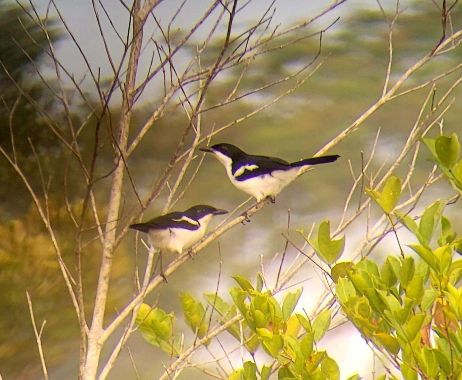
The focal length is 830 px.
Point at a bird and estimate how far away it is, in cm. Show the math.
Position in the image: (260, 170)
Endpoints: (199, 150), (339, 157)
Size in the image = √((339 - 199)² + (157 - 150)²) = 140 px
True size ≈ 19.5 cm
Depth = focal length · true size / size in the image = 830 · 19.5 / 140 = 115.6 cm
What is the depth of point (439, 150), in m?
0.799
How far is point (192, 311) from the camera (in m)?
1.089
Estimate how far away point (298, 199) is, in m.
1.253
